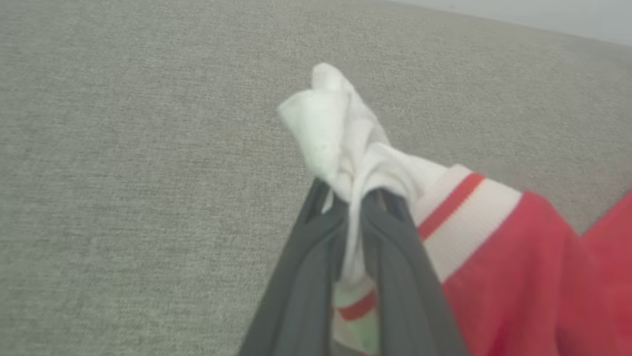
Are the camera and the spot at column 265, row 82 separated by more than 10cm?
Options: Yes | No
Yes
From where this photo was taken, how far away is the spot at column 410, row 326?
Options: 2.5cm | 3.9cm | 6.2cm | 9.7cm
6.2cm
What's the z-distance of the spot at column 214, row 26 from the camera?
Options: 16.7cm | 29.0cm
29.0cm
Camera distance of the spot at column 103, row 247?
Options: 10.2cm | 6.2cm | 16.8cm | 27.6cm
16.8cm
